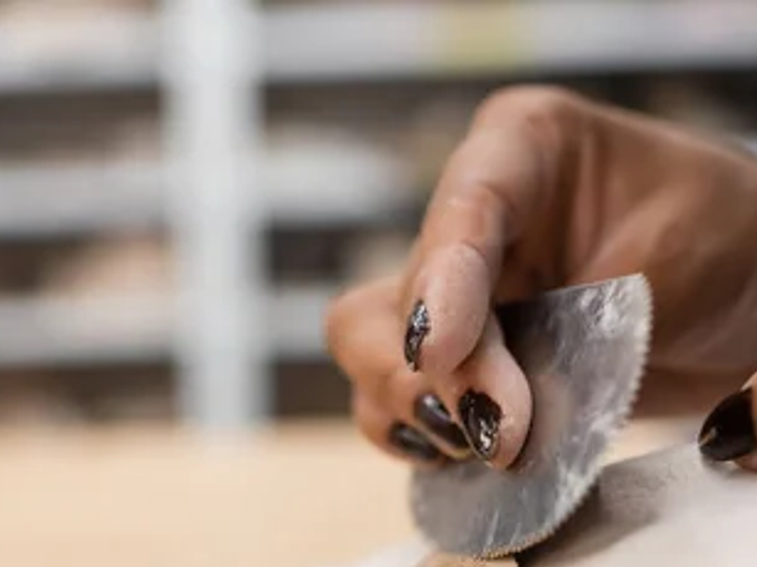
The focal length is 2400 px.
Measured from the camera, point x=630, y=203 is 0.648 metres away.
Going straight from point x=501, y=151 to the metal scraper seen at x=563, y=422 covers 0.170 metres.
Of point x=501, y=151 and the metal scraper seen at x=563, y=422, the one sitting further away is point x=501, y=151.
